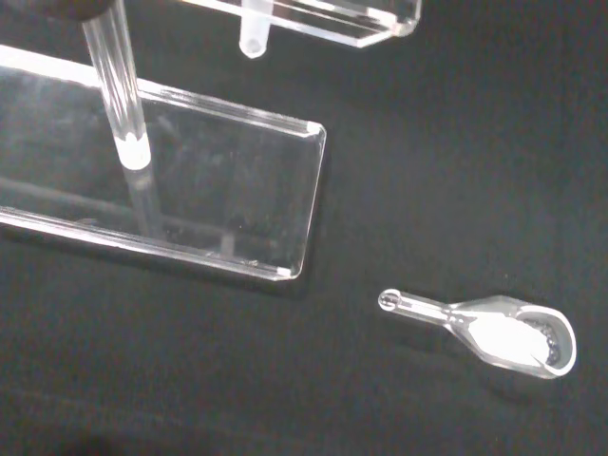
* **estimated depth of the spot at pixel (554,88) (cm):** 38.9
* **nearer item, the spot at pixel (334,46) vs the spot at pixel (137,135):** spot at pixel (137,135)
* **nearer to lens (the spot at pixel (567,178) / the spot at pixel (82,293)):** spot at pixel (82,293)
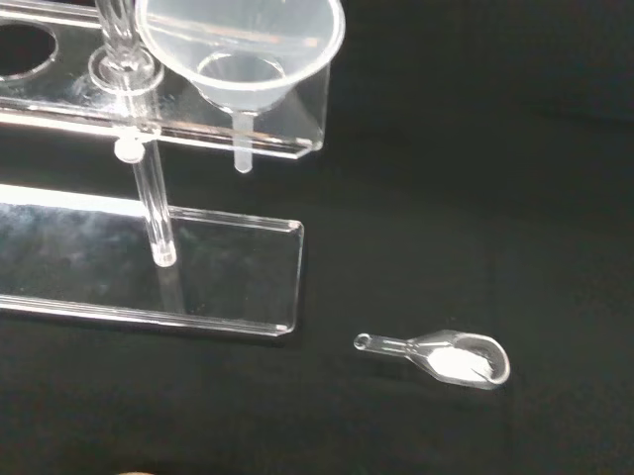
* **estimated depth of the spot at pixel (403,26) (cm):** 63.9
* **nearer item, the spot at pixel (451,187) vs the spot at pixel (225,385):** spot at pixel (225,385)
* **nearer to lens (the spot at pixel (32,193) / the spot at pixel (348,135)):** spot at pixel (32,193)
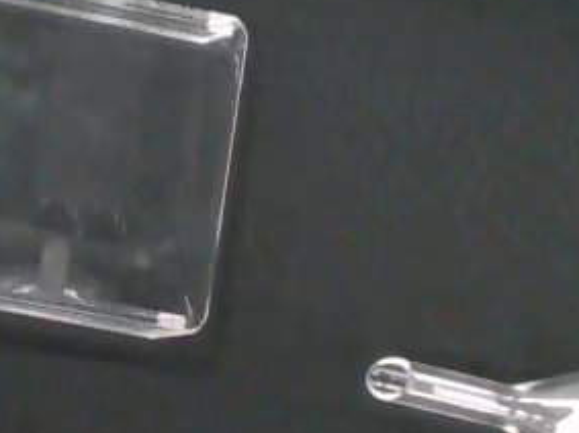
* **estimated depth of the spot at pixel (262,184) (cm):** 34.6
